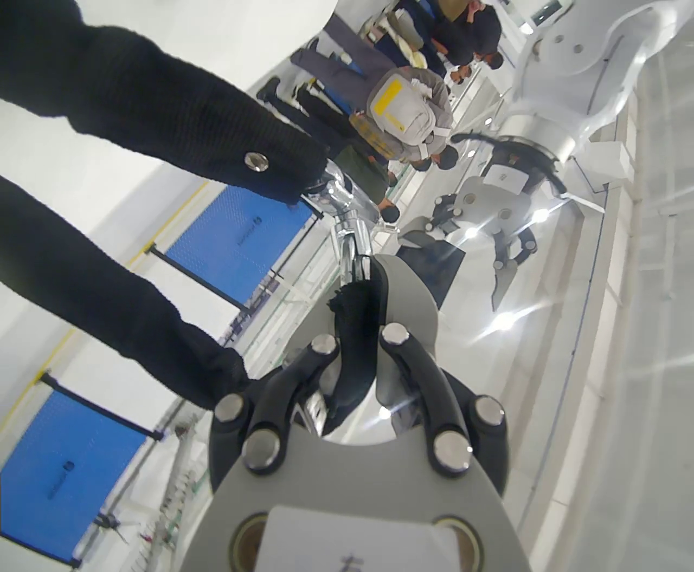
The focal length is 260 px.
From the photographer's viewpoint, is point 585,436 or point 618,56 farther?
point 585,436

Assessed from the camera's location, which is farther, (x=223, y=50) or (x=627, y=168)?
(x=627, y=168)

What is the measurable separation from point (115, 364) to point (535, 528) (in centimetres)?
388.9

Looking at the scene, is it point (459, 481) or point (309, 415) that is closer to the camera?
point (459, 481)

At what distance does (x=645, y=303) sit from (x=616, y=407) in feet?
3.953

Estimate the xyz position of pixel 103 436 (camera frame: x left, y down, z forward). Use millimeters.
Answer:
(2379, 1509, 2104)

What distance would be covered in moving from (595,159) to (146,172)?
5.235 m

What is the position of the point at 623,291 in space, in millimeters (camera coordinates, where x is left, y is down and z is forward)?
(-3001, 207, 2887)

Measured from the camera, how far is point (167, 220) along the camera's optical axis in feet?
7.956

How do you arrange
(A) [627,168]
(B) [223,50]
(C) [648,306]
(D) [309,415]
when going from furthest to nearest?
(A) [627,168], (C) [648,306], (B) [223,50], (D) [309,415]

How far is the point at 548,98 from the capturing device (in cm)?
21.9

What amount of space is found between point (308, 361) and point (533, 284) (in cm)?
404.4

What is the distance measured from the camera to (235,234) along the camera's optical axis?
111.23 inches

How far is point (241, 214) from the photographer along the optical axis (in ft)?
9.447

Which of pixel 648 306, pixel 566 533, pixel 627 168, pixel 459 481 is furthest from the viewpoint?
pixel 627 168

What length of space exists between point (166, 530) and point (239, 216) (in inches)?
231.10

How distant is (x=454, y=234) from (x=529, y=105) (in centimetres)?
13.1

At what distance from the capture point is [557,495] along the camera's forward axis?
77.04 inches

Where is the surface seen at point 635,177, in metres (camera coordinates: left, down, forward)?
(-3.982, -1.385, 3.593)

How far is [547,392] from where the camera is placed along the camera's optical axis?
2.498m

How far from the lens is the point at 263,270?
2.902 metres

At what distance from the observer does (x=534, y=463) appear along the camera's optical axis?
2207mm

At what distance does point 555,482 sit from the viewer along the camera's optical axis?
198.9 cm
